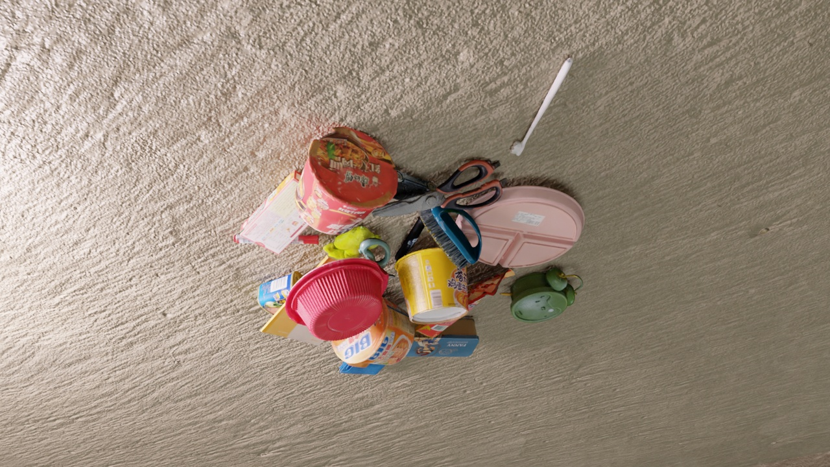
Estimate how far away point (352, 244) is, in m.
1.04
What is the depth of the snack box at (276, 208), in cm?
97.2
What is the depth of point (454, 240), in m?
0.98
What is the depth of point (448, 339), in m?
1.28
